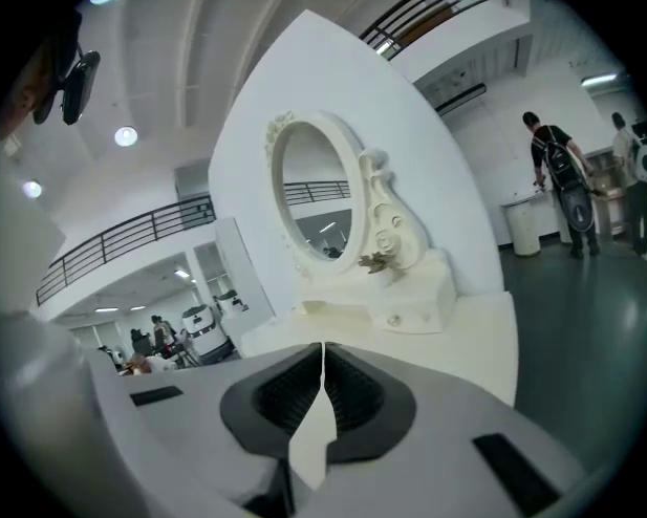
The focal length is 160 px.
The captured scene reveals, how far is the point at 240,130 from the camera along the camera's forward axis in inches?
35.70

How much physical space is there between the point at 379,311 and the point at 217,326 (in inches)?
119.07

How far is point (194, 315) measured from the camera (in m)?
2.07

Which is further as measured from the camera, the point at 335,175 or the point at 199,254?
the point at 199,254

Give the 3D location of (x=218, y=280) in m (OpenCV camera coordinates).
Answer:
(-2.399, 0.483, 3.201)

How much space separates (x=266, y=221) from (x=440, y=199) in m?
0.95

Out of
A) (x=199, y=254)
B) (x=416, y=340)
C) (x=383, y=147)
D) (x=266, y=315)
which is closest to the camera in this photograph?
(x=416, y=340)

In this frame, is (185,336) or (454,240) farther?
(185,336)

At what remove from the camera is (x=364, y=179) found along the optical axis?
365 mm

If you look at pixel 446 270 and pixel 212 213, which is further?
pixel 212 213

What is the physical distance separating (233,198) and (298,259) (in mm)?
1325

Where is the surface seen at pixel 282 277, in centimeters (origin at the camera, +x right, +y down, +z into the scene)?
(-30.1, 13.5, 113.0)

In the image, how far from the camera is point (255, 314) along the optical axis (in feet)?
5.61

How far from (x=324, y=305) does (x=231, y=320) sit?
1.43 metres

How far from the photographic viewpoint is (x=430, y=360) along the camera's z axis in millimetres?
202

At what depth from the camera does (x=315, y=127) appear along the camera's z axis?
436 millimetres

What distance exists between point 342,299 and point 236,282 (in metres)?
1.63

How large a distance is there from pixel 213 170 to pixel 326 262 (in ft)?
9.25

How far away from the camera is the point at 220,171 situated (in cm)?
172.4

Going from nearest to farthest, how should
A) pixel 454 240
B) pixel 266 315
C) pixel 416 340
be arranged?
pixel 416 340, pixel 454 240, pixel 266 315

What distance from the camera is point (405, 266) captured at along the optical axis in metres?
0.36

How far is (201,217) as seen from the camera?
10.106 ft

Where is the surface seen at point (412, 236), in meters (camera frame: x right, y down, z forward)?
(0.204, -0.052, 0.330)
